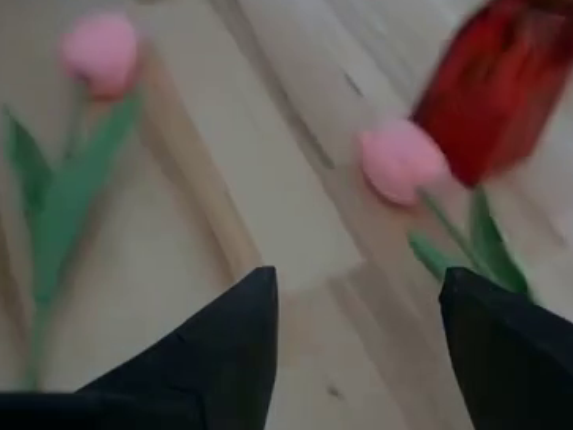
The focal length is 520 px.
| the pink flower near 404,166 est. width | 34 millimetres |
